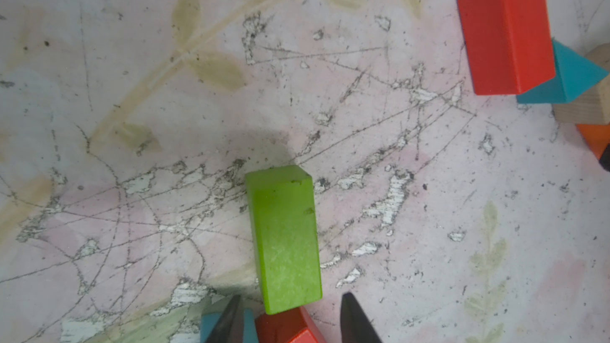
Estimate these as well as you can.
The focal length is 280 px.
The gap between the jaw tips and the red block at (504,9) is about 17.5cm.
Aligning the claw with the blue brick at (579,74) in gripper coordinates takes 17.3cm to the right and 5.0cm up.
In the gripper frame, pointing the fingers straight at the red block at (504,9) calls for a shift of 11.3cm to the right and 8.3cm up.
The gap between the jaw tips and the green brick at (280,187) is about 5.0cm.
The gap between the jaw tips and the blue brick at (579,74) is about 21.0cm.
